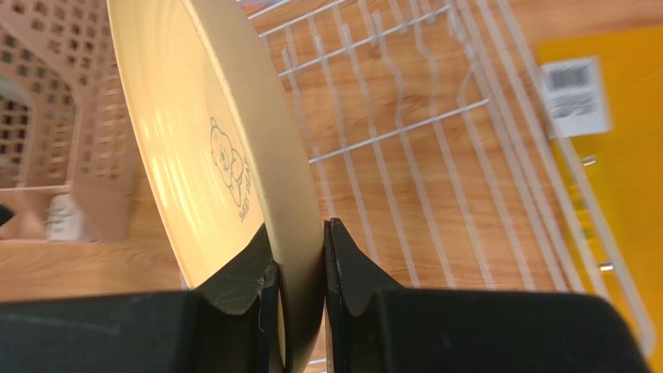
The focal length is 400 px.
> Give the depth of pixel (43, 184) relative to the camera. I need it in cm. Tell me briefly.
In camera coordinates, pixel (43, 184) has a depth of 47.1 cm.
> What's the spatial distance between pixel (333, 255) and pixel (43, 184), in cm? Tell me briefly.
As the crow flies, pixel (333, 255) to pixel (43, 184) is 51.8 cm.
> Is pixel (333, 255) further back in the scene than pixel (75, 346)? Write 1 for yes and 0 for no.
1
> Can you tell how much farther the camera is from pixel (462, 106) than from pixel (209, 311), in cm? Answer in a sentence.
The distance from the camera to pixel (462, 106) minus the distance to pixel (209, 311) comes out to 36.2 cm.
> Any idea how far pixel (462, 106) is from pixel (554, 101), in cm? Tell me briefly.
From pixel (462, 106) to pixel (554, 101) it is 8.0 cm.
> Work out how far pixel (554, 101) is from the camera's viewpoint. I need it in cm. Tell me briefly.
The camera sees pixel (554, 101) at a depth of 36.0 cm.
